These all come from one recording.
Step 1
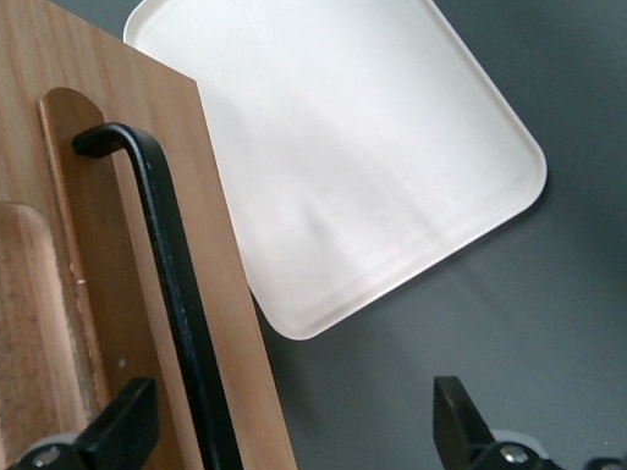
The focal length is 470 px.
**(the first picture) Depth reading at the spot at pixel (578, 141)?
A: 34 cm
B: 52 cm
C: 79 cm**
A: 34 cm

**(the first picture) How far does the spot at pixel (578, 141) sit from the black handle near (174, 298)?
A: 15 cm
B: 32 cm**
B: 32 cm

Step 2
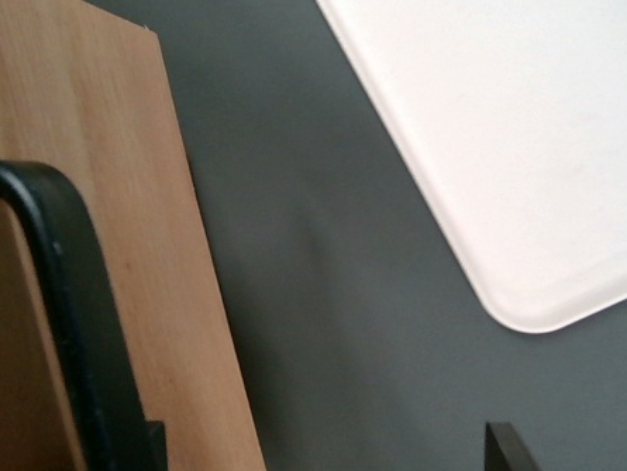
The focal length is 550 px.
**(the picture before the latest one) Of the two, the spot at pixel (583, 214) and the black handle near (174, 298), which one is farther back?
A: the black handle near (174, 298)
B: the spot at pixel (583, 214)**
B: the spot at pixel (583, 214)

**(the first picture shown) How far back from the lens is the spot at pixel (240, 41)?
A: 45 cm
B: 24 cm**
A: 45 cm

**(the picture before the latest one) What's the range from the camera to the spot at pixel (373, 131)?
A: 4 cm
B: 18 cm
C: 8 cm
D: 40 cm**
D: 40 cm

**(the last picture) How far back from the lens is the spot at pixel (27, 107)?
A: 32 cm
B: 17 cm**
B: 17 cm

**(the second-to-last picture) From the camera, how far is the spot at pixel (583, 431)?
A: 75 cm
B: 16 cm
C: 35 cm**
C: 35 cm

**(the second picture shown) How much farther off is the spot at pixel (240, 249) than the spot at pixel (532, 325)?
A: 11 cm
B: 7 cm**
B: 7 cm

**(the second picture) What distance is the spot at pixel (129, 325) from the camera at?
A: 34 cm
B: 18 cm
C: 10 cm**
B: 18 cm

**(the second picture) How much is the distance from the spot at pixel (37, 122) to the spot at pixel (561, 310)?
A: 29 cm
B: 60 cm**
A: 29 cm

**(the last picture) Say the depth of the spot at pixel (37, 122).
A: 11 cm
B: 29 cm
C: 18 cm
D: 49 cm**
C: 18 cm

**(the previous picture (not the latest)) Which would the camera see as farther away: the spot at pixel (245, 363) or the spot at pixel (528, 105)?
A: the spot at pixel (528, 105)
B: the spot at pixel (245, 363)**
A: the spot at pixel (528, 105)

